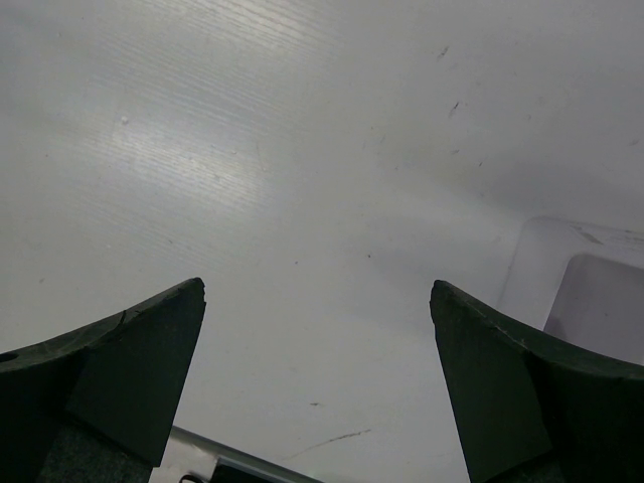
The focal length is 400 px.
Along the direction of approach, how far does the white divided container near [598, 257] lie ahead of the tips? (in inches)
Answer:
2.0 in
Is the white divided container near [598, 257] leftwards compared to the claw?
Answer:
no
